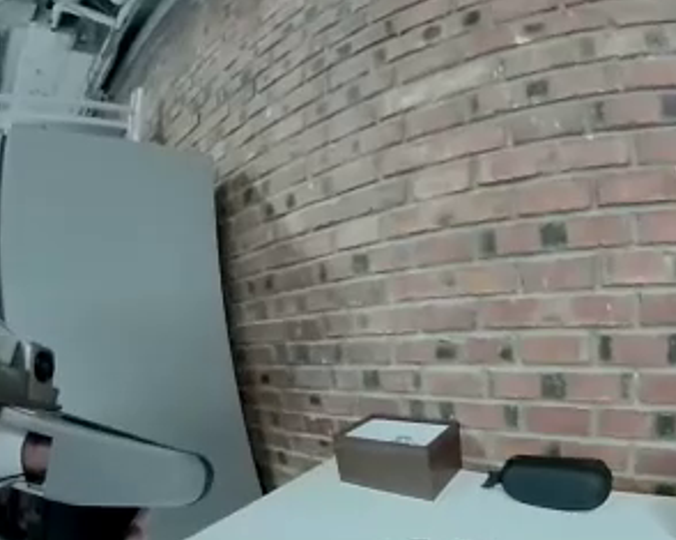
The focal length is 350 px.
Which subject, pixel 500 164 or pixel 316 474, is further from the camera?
pixel 316 474

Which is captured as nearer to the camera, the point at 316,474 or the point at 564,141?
the point at 564,141

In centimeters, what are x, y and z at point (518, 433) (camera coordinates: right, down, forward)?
(29.0, 26.0, 46.8)

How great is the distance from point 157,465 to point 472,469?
1.848ft

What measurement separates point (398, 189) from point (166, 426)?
27.46 inches

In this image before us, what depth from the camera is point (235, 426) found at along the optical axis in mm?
849

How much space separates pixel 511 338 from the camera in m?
0.492

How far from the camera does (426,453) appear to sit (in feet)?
1.478

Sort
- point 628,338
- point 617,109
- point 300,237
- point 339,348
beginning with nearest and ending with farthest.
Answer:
point 628,338
point 617,109
point 339,348
point 300,237

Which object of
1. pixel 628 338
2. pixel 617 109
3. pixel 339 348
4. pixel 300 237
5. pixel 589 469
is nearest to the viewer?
pixel 589 469

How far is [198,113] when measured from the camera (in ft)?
3.852

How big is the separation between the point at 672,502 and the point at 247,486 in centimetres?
95.6

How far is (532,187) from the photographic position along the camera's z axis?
48.5 centimetres

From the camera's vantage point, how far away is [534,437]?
44.9 centimetres

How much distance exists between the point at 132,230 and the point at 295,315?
40.7cm

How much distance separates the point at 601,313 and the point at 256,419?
0.912 m

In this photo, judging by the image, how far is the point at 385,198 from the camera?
26.28 inches

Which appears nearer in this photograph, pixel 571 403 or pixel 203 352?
pixel 571 403

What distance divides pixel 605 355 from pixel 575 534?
0.863 ft

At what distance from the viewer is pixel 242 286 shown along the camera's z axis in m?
0.976

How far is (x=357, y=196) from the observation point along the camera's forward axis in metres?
0.713

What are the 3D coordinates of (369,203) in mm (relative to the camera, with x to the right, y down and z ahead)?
(57, -129, 693)

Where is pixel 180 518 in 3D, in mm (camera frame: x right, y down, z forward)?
(-405, 537, 678)
